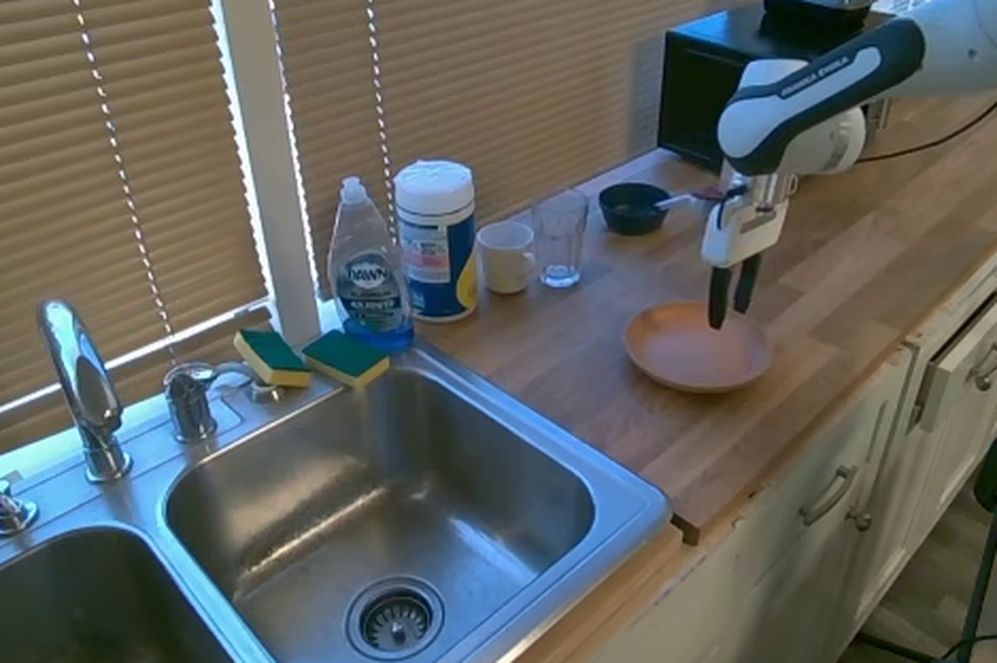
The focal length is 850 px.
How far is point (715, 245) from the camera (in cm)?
104.7
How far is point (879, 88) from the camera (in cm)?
81.9
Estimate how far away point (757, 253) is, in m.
1.162
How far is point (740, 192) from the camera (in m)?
1.064
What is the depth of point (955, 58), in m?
0.781
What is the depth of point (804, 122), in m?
0.882
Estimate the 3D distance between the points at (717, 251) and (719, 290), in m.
0.075
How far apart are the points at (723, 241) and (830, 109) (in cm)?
23.1
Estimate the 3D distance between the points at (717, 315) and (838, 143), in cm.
27.4
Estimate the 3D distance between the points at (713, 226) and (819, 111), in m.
0.220
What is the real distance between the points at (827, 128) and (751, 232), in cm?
18.8
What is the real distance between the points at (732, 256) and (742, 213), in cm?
5.4
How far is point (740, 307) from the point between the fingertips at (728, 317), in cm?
4.1
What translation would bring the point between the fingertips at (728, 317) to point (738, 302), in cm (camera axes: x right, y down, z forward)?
2.3, -1.9, 3.0
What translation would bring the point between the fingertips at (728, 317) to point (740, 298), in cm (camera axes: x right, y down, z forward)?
2.5, -2.5, 2.7
